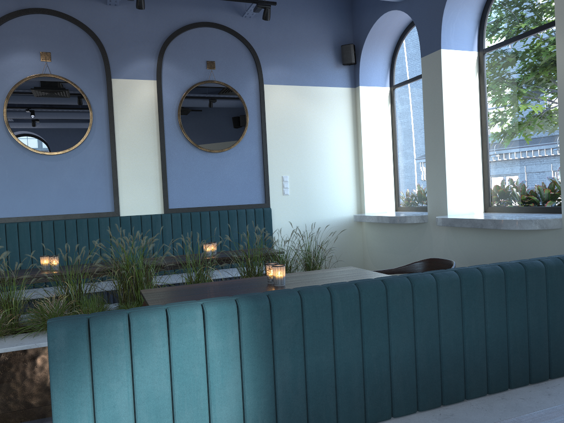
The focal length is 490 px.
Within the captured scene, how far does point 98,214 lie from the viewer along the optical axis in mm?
5355

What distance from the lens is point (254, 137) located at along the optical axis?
602 centimetres

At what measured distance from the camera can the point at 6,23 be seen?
504cm

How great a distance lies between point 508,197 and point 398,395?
145 inches

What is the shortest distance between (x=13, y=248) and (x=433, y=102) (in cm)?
458

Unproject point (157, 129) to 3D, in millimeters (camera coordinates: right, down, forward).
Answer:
(-1430, -944, 5599)

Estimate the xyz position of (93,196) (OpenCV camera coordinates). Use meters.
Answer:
(-2.07, -0.16, 5.36)

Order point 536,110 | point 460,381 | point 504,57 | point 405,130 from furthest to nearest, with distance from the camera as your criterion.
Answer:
point 405,130 → point 504,57 → point 536,110 → point 460,381

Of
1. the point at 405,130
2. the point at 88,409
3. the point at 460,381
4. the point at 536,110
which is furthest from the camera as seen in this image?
the point at 405,130

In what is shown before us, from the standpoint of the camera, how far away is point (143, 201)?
555cm

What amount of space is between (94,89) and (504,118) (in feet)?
14.2

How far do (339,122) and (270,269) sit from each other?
12.9 feet

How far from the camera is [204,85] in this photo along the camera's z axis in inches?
227

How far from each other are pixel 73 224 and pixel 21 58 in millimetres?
1816

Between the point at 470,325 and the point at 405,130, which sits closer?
the point at 470,325

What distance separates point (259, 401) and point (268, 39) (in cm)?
528

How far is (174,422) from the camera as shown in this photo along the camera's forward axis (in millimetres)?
1477

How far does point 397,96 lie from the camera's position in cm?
648

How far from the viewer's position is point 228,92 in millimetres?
5889

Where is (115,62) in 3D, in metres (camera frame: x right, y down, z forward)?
(-1.85, -1.66, 5.43)

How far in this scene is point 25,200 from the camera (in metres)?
5.12

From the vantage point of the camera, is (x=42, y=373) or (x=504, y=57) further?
(x=504, y=57)

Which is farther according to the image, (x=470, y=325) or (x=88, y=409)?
(x=470, y=325)
